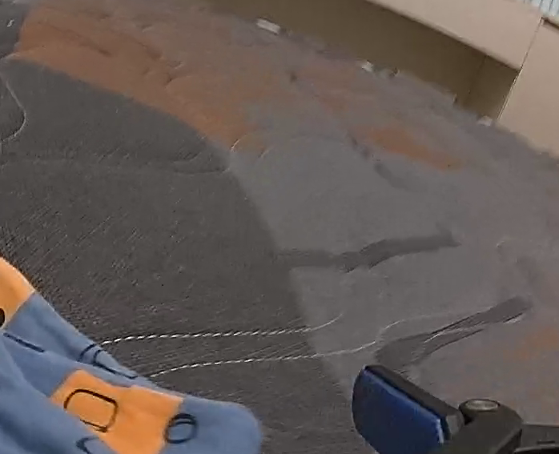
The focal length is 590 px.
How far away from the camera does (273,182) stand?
0.433m

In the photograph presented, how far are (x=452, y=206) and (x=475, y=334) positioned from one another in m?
0.240

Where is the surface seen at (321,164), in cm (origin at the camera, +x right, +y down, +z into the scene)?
(3.7, -5.4, 51.8)

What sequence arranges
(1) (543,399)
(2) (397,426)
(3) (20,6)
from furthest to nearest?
(3) (20,6) → (1) (543,399) → (2) (397,426)

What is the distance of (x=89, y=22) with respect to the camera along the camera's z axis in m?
0.700

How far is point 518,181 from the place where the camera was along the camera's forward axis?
32.65 inches

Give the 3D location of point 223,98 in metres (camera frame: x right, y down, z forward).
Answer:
(-0.055, -0.130, 0.594)

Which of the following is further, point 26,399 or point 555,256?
point 555,256

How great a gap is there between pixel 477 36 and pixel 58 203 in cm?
163.3

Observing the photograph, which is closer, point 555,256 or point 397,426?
point 397,426

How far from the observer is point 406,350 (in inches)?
11.81

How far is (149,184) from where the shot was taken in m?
0.350

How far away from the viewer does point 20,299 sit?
0.195 meters

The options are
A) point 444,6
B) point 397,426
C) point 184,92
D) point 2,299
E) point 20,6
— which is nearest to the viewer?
point 397,426

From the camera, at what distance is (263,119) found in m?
0.580

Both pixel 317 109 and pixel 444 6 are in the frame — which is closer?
pixel 317 109

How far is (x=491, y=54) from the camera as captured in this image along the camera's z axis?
1.664 meters

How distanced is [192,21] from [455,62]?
47.81 inches

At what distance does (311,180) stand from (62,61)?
259 mm

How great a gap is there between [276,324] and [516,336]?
188 millimetres

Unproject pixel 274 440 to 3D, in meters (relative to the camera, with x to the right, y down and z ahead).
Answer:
(0.000, 0.075, 0.201)

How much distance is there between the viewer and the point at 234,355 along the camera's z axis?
0.240m

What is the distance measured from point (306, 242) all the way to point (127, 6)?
0.697m
